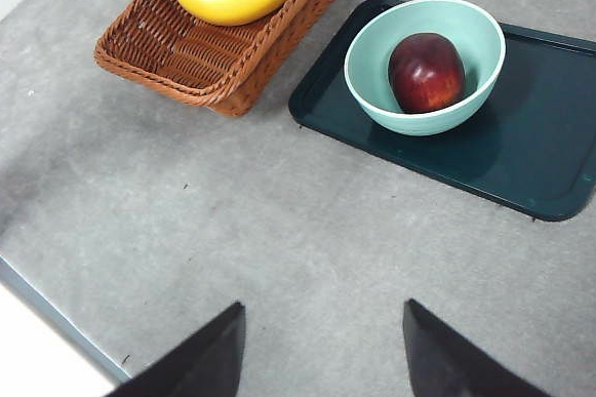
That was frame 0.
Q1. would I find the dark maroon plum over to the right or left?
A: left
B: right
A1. B

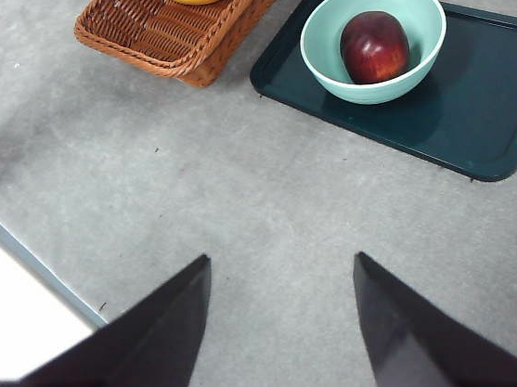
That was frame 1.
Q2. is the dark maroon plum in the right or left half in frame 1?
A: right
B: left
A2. A

